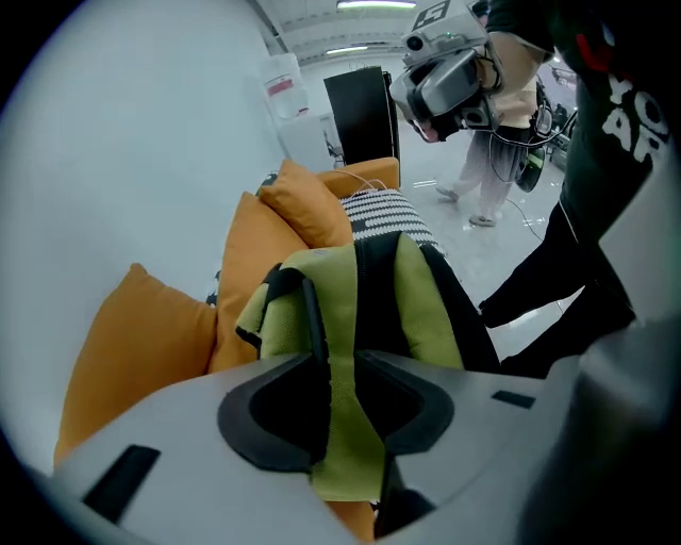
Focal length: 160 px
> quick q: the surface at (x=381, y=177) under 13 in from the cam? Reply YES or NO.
NO
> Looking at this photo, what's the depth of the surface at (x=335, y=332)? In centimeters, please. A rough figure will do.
Maybe 10 cm.
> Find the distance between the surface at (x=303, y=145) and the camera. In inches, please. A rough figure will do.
Somewhere near 29 in.
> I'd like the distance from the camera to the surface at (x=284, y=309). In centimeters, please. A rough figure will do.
It's roughly 11 cm from the lens.
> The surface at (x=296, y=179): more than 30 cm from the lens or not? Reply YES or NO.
YES
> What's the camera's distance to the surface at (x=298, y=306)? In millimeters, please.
It's roughly 109 mm from the lens.
